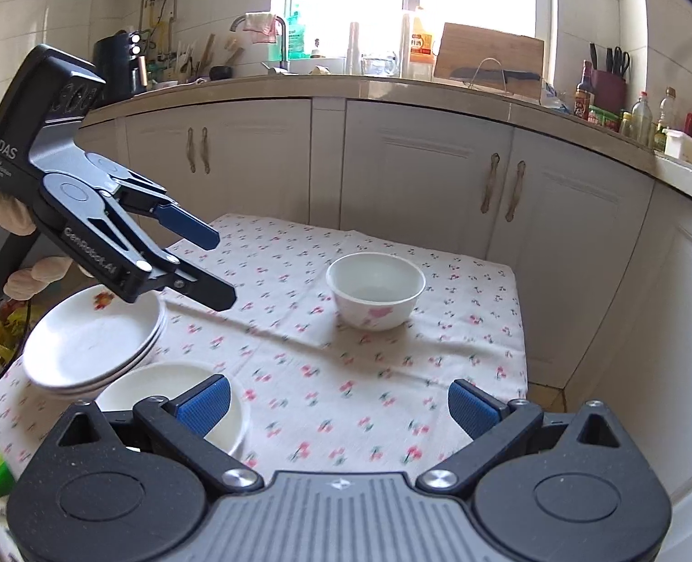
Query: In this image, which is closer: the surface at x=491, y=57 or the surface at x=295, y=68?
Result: surface at x=491, y=57
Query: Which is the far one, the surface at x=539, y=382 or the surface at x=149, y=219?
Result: surface at x=149, y=219
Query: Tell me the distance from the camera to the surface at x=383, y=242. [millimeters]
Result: 577
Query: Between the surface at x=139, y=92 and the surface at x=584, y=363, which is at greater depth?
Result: surface at x=139, y=92
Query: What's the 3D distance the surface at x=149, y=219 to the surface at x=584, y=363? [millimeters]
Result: 1547
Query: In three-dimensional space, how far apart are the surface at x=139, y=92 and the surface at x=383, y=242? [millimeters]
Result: 1172
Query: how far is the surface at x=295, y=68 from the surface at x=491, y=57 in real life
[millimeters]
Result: 727
